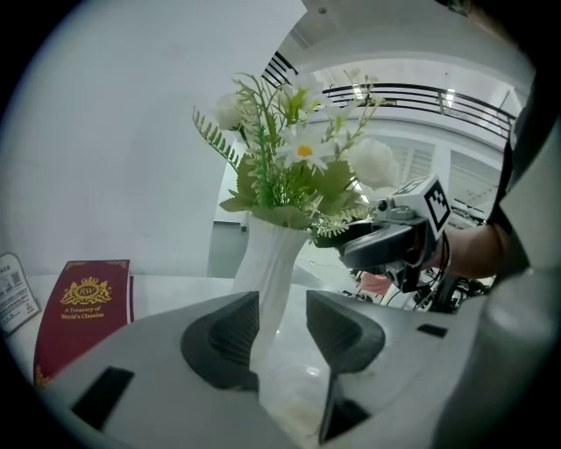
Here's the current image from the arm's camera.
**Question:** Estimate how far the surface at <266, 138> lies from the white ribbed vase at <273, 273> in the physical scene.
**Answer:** 5.2 inches

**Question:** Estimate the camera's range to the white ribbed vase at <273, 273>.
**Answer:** 5.2 inches

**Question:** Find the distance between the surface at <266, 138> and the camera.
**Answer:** 4.2 inches

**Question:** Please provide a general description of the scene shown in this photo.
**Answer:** An arrangement of white flowers and green foliage stands in a pale vase, with dark gripper jaws in the foreground. A dark red book-like item with gold decoration is on the left, and a handheld device bearing a black-and-white marker is on the right. The background shows a white wall and a bright interior with a curved upper-level railing.

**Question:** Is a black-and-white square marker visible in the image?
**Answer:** Yes, such a marker is visible on the device at the right.

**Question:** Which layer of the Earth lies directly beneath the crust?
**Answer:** The mantle lies directly beneath the Earth's crust.

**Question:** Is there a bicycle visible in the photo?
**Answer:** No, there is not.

